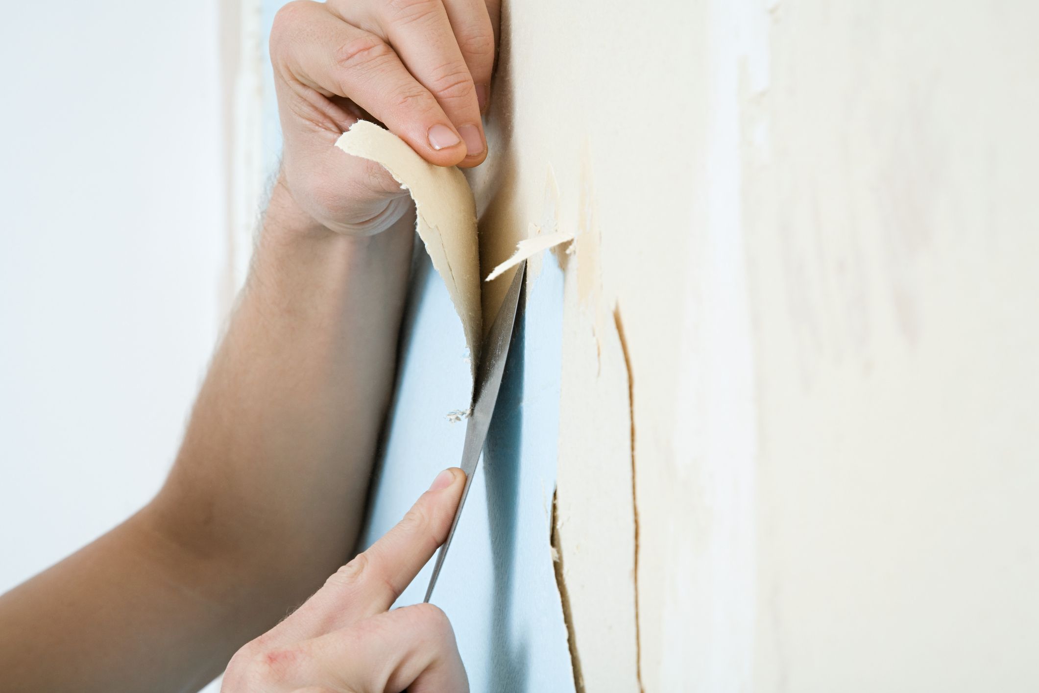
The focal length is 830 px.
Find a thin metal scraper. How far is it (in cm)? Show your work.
Location: (485, 400)
Opposite edges: (426, 600), (522, 263)
Apparent span = sqrt((522 - 426)**2 + (600 - 263)**2) = 350 px
True span ~ 13.7 cm
Depth = focal length * true span / apparent span = 830 * 13.7 / 350 = 32.5 cm
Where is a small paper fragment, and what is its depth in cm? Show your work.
Location: (433, 218)
Opposite edges: (373, 123), (475, 376)
Apparent span = sqrt((475 - 373)**2 + (376 - 123)**2) = 273 px
True span ~ 10.8 cm
Depth = focal length * true span / apparent span = 830 * 10.8 / 273 = 32.8 cm
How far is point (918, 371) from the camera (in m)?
0.151
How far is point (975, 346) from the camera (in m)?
0.144
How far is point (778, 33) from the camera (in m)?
0.177
